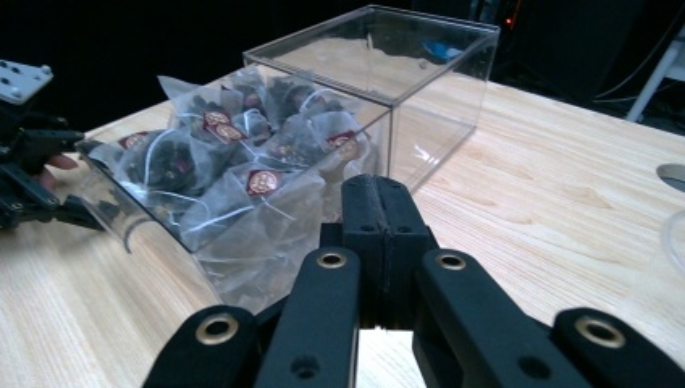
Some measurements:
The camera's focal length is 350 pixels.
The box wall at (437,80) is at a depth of 10 inches.
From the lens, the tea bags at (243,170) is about 8 inches away.
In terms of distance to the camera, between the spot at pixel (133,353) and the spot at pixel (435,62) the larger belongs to the spot at pixel (435,62).
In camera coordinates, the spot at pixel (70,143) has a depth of 13 inches.
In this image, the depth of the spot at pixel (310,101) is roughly 10 inches.
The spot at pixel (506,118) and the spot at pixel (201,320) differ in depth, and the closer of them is the spot at pixel (201,320).
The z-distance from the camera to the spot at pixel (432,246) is 3 inches.
